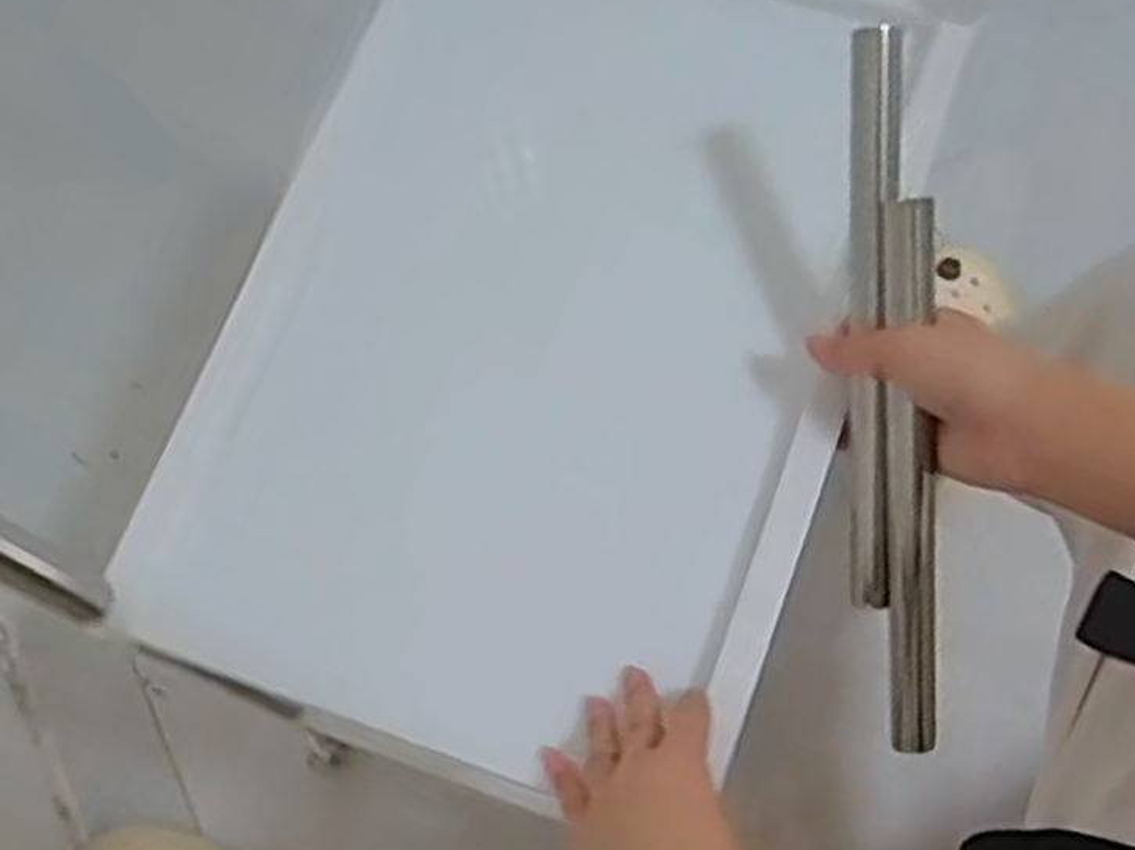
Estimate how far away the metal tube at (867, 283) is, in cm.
54.0
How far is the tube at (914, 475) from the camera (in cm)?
54.9
